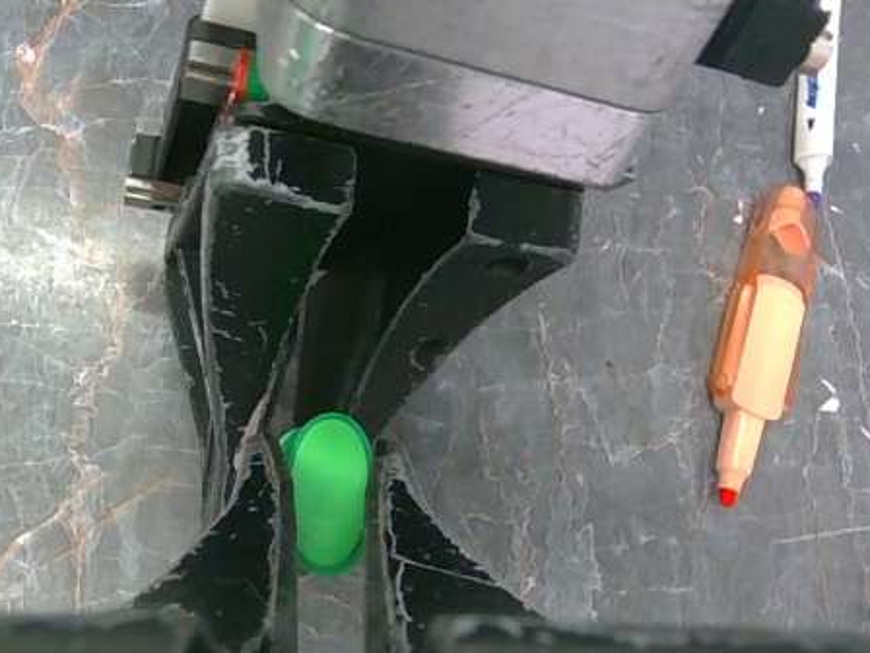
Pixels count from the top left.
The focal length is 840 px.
For the orange marker, is its width over 5 centimetres? Answer yes or no.

No

